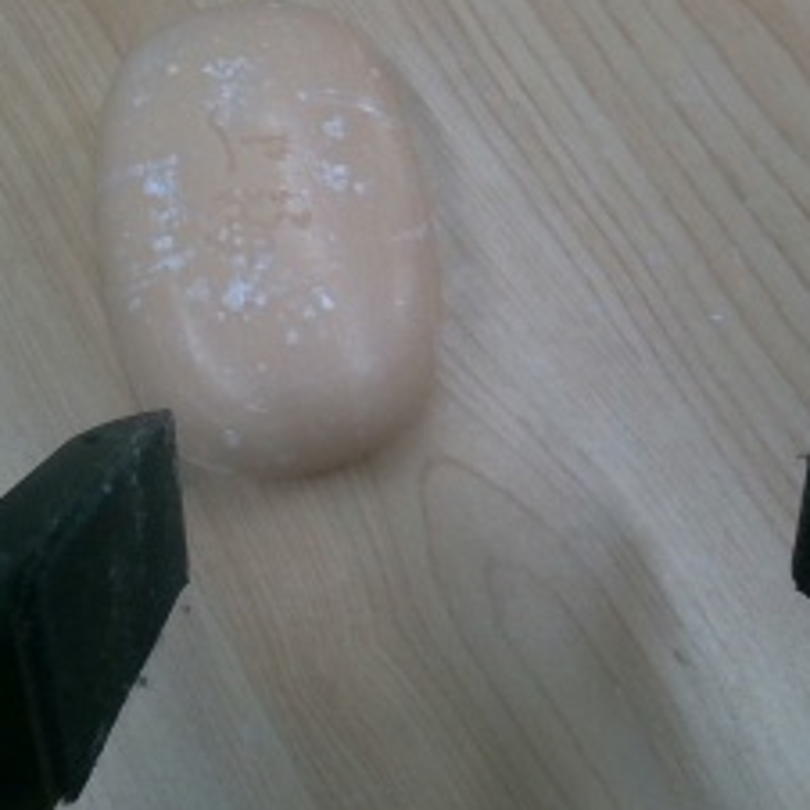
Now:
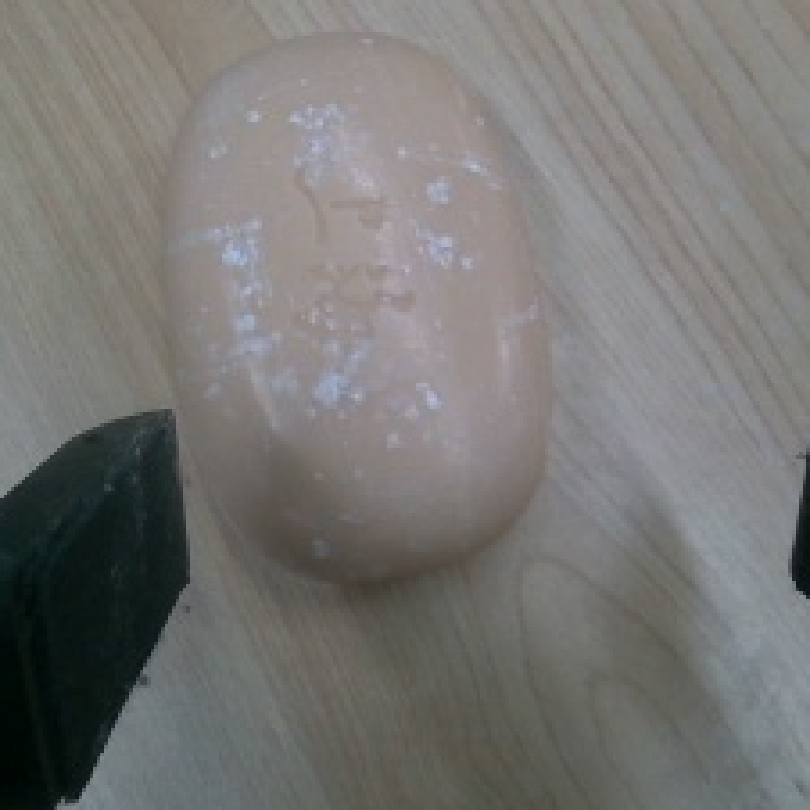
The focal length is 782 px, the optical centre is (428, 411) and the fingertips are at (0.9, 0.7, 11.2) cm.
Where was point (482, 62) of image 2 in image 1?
[389, 33]
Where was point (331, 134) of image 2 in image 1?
[240, 81]
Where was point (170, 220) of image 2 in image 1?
[99, 161]
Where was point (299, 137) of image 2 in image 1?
[211, 85]
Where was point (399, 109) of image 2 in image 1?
[301, 60]
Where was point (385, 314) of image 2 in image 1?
[285, 231]
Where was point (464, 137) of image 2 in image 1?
[358, 84]
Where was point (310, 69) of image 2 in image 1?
[223, 29]
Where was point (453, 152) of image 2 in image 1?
[348, 95]
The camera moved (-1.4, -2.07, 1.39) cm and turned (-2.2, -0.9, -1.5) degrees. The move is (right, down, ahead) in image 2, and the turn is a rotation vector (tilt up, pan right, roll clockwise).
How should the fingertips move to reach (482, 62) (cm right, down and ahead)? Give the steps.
In image 1: (389, 33)
Lens distortion: small
With the camera's turn undone = (389, 33) rotated by (2.2, 0.9, 1.5) degrees = (411, -5)
Parallax in x = 411 - 482 = -71 px
Pixels from centre = 411 - 428 = -17 px
Depth = (focal length * move right - pixels from centre * move ahead) / parallax = (782 * (-1.4) - (-17) * 1.39) / (-71) = (-1094.8 - (-23.63)) / (-71) = -1071.17 / (-71) = 15.1 cm
Right of the camera = (x - centre x) * depth / focal length = (482 - 428) * 15.1 / 782 = 1.0 cm
Down from the camera = (y - centre y) * depth / focal length = (62 - 411) * 15.1 / 782 = -6.7 cm
Offset = (right, down, depth) - fingertips = (1.0, -6.7, 15.1) - (0.9, 0.7, 11.2) = (0.1, -7.4, 3.9) cm
Is that point where the fingertips would close? no
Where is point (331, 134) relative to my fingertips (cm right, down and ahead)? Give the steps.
In image 1: (240, 81)
Lens distortion: small
With the camera's turn undone = (240, 81) rotated by (2.2, 0.9, 1.5) degrees = (259, 42)
Parallax in y = 42 - 134 = -92 px
Pixels from centre = 42 - 411 = -369 px
Depth = (focal length * move down - pixels from centre * move ahead) / parallax = (782 * (-2.07) - (-369) * 1.39) / (-92) = (-1618.74 - (-512.91)) / (-92) = -1105.83 / (-92) = 12.0 cm
Right of the camera = (x - centre x) * depth / focal length = (331 - 428) * 12.0 / 782 = -1.5 cm
Down from the camera = (y - centre y) * depth / focal length = (134 - 411) * 12.0 / 782 = -4.3 cm
Offset = (right, down, depth) - fingertips = (-1.5, -4.3, 12.0) - (0.9, 0.7, 11.2) = (-2.4, -5.0, 0.8) cm
Is that point where the fingertips would close? no
